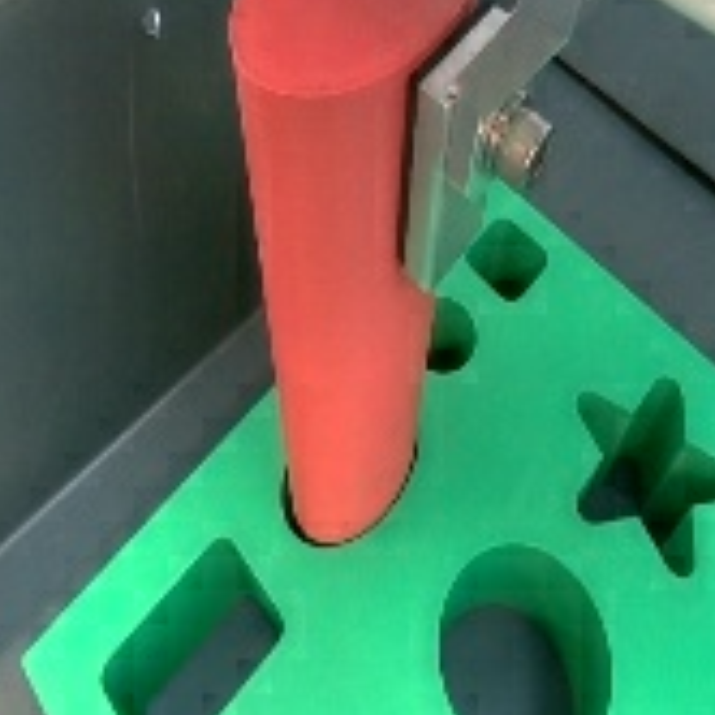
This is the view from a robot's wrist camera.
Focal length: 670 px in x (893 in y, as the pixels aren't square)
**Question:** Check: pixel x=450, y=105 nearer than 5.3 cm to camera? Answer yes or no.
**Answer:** No

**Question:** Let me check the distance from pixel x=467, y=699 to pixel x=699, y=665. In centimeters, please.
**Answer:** Around 7.9 cm

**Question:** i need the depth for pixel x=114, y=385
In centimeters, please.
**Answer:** Around 28.9 cm

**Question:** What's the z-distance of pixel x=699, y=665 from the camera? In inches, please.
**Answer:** Around 8.2 in

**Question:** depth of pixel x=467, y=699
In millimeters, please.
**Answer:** Around 250 mm

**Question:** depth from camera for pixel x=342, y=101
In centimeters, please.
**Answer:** Around 10.1 cm

